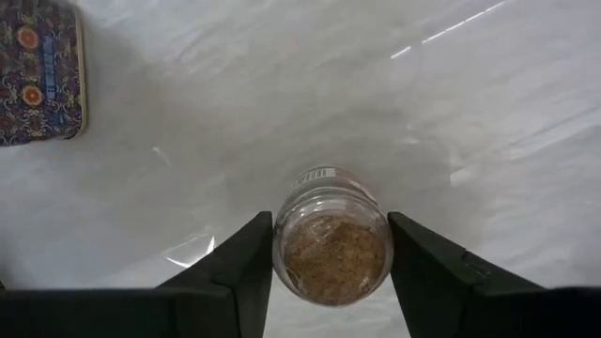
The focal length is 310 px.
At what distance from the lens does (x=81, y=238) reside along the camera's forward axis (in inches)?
6.46

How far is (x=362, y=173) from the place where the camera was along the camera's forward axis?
149 mm

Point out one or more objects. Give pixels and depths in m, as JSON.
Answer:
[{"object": "tiny round jar", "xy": [331, 249], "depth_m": 0.091}, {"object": "patterned red box", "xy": [38, 69], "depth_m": 0.126}]

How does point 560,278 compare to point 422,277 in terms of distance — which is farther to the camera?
point 560,278

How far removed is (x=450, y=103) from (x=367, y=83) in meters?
0.039

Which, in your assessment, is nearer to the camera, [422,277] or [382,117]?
[422,277]

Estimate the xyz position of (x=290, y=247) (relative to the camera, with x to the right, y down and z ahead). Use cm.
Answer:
(-0.4, 2.3, 9.2)

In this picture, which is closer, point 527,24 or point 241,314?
point 241,314

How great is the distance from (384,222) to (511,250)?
99 millimetres

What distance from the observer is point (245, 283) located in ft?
0.222

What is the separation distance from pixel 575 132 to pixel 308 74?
4.96 inches

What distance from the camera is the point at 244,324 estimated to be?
69 mm

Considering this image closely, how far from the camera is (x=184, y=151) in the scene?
6.00 inches

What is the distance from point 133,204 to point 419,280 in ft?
0.472

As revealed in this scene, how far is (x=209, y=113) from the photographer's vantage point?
0.148 m

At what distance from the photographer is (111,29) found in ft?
0.474

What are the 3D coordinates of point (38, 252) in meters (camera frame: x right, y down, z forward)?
(-0.146, 0.044, 0.167)

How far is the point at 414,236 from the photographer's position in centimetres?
8.5
